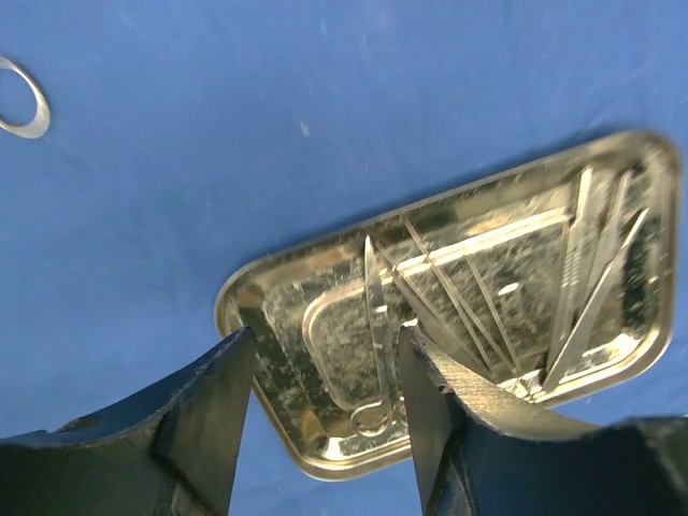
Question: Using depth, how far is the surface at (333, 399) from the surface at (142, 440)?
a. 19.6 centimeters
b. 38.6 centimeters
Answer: a

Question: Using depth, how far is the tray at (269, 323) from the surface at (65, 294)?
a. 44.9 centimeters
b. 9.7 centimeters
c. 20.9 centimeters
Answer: b

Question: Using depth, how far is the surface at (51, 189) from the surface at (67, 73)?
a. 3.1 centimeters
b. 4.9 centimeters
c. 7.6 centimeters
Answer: b

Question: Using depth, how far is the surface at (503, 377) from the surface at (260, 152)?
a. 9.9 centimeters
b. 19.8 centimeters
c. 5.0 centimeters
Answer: b

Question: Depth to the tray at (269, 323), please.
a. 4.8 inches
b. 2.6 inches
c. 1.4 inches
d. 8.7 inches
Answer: d

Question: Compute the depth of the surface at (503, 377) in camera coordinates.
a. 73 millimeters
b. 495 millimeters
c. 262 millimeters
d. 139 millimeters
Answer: c

